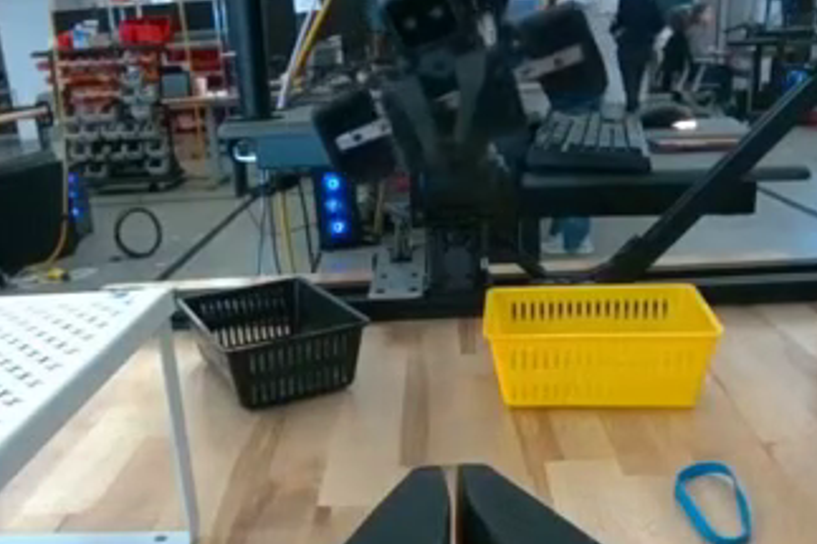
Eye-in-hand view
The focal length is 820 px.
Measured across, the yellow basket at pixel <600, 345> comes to 14.2 centimeters.
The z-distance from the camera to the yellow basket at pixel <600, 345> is 53.4 centimeters.
